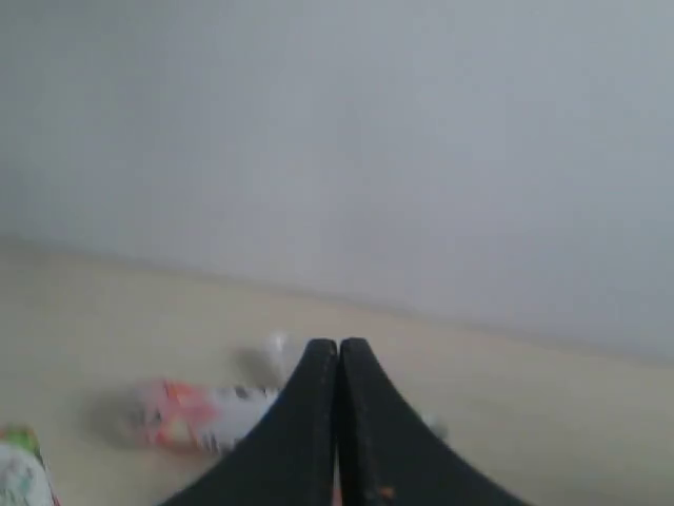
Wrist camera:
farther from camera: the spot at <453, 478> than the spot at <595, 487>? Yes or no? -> no
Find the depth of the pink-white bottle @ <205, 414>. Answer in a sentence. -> It's 48.7 cm away.
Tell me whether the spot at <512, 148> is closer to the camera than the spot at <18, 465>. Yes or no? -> no
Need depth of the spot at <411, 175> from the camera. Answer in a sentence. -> It's about 63.9 cm away.
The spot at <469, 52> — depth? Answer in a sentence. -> The depth is 55.7 cm.
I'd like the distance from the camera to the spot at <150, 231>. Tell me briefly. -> Approximately 81.0 cm.
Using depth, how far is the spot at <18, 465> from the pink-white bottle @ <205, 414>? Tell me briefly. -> Best guess: 15.2 cm.
